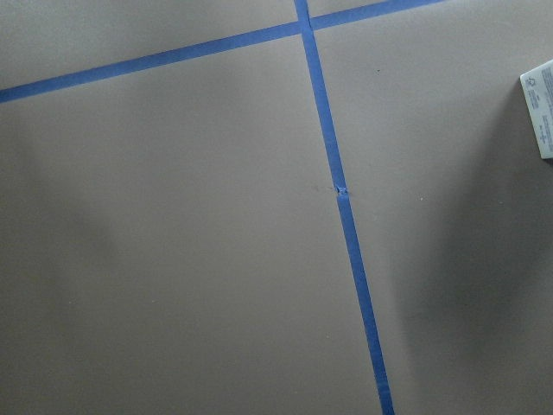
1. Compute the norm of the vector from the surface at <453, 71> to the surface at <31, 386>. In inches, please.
They're about 16.8 inches apart.
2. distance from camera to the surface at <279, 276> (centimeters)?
About 32.6 centimeters from the camera.
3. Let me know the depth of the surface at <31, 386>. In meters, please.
The depth is 0.329 meters.
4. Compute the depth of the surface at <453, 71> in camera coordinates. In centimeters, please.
The depth is 31.6 centimeters.
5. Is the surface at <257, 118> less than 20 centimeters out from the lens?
no
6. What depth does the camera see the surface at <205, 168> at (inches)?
Somewhere near 12.6 inches.
